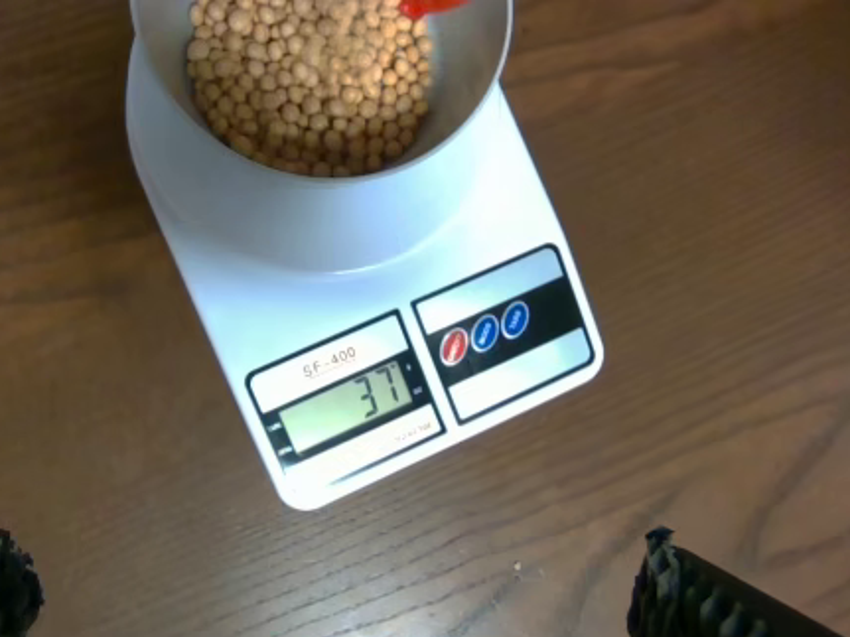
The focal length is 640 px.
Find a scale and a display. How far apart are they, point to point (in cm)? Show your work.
Scale: at (393, 353), depth ≈ 26.0 cm
Display: at (369, 395), depth ≈ 25.9 cm
Difference across the image ≈ 1.9 cm
Depth difference = 26.0 − 25.9 = 0.1 cm
Total distance = √(difference across the image² + depth difference²) = √(1.9² + 0.1²) = 1.9 cm
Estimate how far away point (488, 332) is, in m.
0.266
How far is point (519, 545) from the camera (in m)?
0.283
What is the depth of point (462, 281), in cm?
26.3
